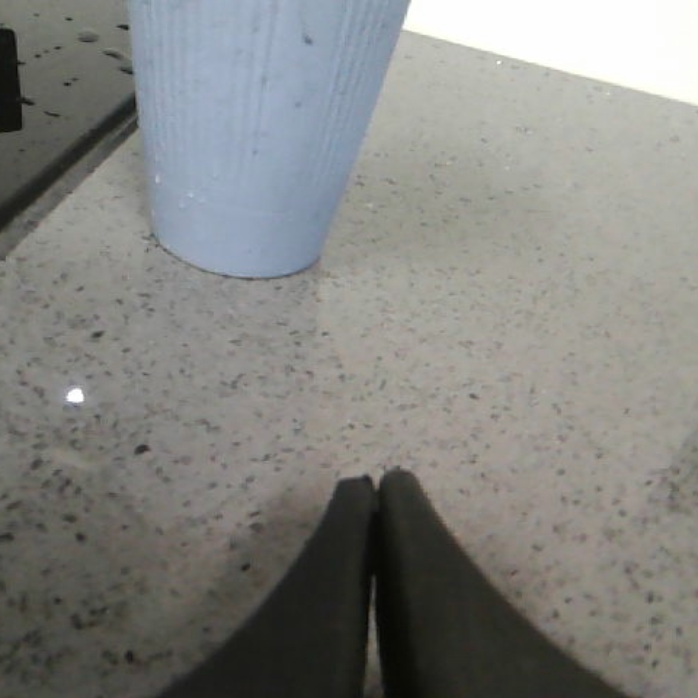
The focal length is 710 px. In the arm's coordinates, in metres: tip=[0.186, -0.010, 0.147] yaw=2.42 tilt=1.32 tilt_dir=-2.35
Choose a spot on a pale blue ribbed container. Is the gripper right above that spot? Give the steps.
Pale blue ribbed container: pixel (258, 90)
Where the gripper would land: (357, 631)
Offset right in the picture: about -0.036 m
Offset up in the picture: about 0.101 m
Picture right, in the arm's axes = (cos(yaw), sin(yaw)) = (cos(2.42), sin(2.42)) = (-0.751, 0.661)
Picture up, in the arm's axes = (-sin(yaw), cos(yaw)) = (-0.661, -0.751)
Move = offset right * picture right + offset up * picture up = -0.036 * (-0.751, 0.661) + 0.101 * (-0.661, -0.751) = (-0.040, -0.100) m
New position = tip + move = (0.186, -0.010) + (-0.040, -0.100) = (0.146, -0.110) m
Length of the move = sqrt((-0.040)^2 + (-0.100)^2) = 0.108 m
Lined up (within 0.02 m)? 0.108 >= 0.02, so no
